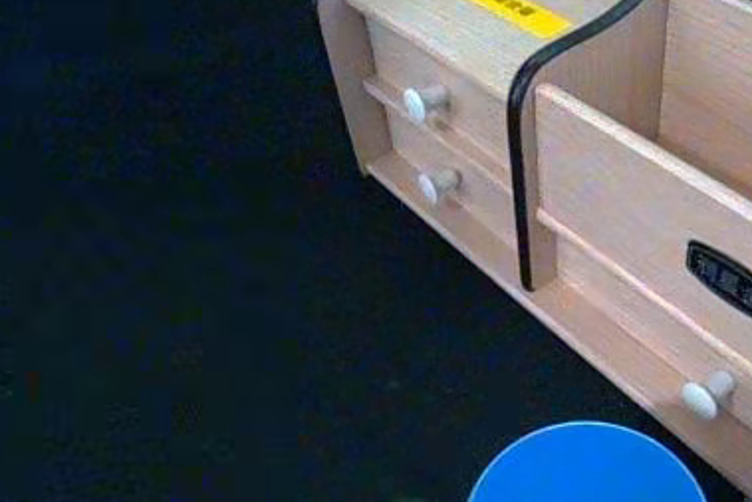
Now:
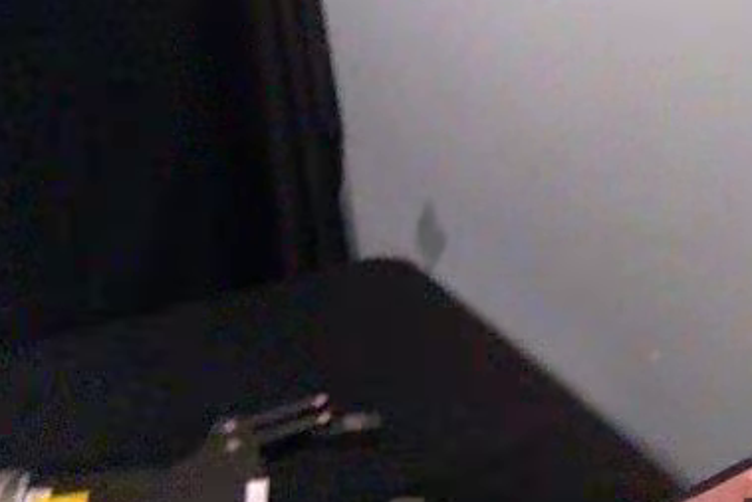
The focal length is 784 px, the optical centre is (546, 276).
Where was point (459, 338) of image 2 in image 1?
out of view
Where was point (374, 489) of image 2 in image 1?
out of view
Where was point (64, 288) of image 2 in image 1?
out of view
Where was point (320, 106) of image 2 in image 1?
out of view
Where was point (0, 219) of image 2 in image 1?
out of view
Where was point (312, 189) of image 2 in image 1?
out of view
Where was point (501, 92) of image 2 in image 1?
out of view
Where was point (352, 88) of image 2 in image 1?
out of view
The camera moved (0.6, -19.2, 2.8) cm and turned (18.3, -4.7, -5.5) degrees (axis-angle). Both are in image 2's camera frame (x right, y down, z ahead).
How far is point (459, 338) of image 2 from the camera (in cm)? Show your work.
Match in image 1: out of view, so can't triangulate
Depth ~ 71.0 cm
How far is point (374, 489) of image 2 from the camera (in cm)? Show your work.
Match in image 1: out of view, so can't triangulate
Depth ~ 53.6 cm
